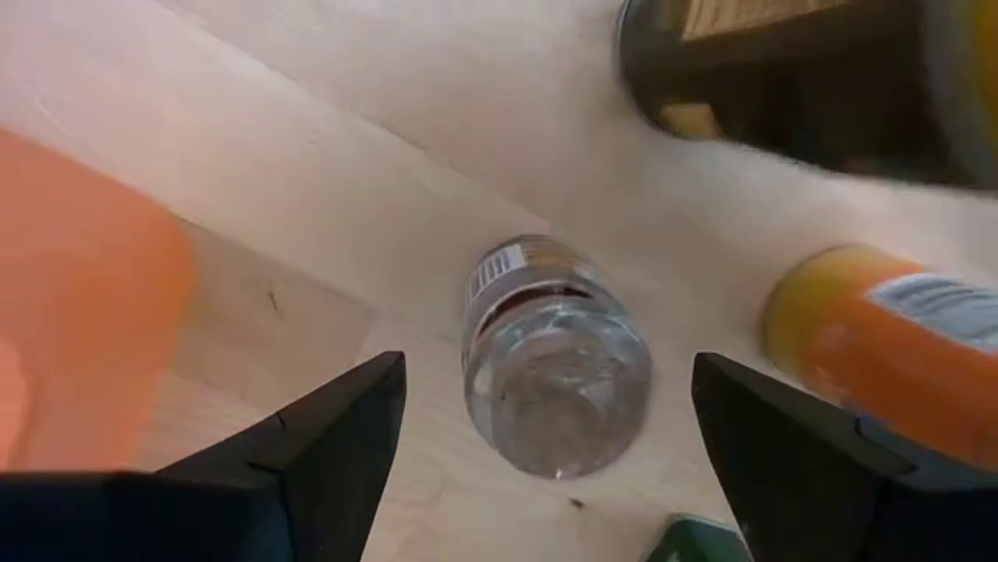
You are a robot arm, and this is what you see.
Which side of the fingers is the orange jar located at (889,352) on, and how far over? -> Roughly 79 mm right.
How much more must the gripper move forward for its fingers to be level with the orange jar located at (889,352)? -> Roughly 7 mm.
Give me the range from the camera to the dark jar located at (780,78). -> About 68 mm.
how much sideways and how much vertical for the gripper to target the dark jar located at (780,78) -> Shift 27 mm right and 58 mm up.
